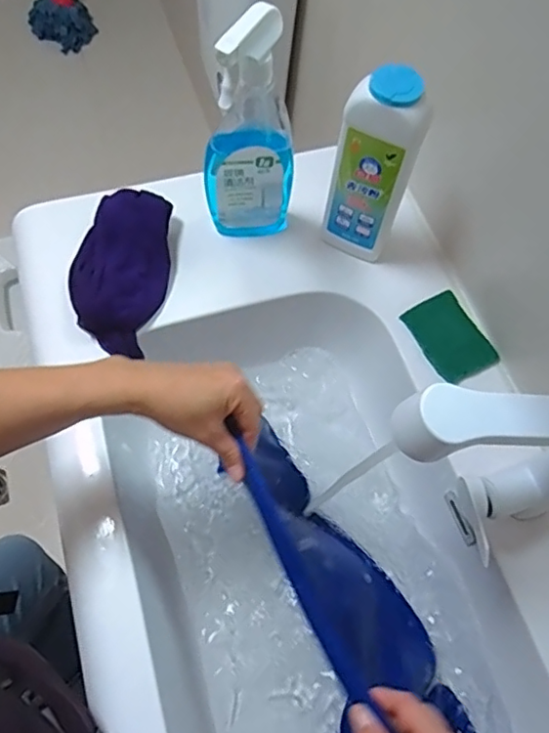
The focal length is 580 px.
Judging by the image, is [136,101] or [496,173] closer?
[496,173]

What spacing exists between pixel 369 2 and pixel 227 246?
415 millimetres

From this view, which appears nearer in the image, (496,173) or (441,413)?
(441,413)

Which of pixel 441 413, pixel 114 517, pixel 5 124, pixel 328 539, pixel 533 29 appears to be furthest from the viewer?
pixel 5 124

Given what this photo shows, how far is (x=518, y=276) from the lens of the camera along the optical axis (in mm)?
762

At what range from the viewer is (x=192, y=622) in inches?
23.74

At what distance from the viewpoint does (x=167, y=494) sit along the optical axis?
667mm

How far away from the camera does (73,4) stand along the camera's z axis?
6.435ft

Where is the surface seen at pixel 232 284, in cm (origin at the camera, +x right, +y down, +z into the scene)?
(-4.8, -9.4, 66.7)

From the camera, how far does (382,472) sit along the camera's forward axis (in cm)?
67.9

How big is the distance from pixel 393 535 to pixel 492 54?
607mm

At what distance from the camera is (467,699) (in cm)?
58.8

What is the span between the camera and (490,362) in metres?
0.635

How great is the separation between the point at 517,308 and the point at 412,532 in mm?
325

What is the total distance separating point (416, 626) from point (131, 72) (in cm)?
207.1

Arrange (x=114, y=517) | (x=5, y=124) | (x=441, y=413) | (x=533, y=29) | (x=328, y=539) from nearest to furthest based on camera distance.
(x=441, y=413) < (x=114, y=517) < (x=328, y=539) < (x=533, y=29) < (x=5, y=124)

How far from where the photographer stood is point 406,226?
0.692 m

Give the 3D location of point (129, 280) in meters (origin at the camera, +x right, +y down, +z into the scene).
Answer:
(-0.158, -0.093, 0.631)

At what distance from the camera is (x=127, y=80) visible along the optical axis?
6.795 feet

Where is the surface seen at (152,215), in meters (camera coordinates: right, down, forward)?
(-0.137, -0.170, 0.651)

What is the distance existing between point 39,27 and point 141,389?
2055 mm

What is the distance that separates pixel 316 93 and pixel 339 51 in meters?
0.075

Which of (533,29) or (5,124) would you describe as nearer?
(533,29)
